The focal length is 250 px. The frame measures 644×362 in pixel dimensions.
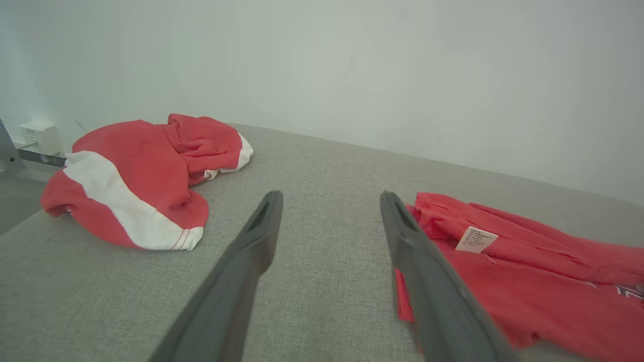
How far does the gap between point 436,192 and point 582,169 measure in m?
0.636

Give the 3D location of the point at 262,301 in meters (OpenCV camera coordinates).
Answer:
(-0.049, 0.085, 0.188)

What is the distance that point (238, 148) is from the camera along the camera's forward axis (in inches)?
14.09

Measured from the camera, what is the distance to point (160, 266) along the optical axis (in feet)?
0.657

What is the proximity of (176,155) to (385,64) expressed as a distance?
497 millimetres

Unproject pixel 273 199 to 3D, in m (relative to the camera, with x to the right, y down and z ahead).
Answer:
(-0.021, 0.003, 0.098)

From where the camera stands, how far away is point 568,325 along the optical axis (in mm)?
194

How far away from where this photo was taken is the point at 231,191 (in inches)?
11.25

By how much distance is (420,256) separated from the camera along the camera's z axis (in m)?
0.074

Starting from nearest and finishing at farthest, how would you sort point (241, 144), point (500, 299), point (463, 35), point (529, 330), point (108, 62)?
point (529, 330)
point (500, 299)
point (241, 144)
point (463, 35)
point (108, 62)

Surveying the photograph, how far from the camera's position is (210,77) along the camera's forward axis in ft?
2.028

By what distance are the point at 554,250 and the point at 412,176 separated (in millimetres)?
189

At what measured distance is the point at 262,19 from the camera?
1.792 ft

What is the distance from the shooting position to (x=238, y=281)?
2.62 inches

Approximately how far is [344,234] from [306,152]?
0.190 meters

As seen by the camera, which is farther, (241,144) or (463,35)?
(463,35)

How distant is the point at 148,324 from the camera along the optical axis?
167mm

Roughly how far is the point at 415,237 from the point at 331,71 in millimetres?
594

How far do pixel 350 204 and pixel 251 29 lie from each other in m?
0.515

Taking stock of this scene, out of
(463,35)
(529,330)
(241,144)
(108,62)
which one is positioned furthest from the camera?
(108,62)

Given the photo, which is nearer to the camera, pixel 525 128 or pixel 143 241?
pixel 143 241

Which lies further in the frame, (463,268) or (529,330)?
(463,268)

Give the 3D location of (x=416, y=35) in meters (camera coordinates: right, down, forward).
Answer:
(0.201, -0.348, 0.539)
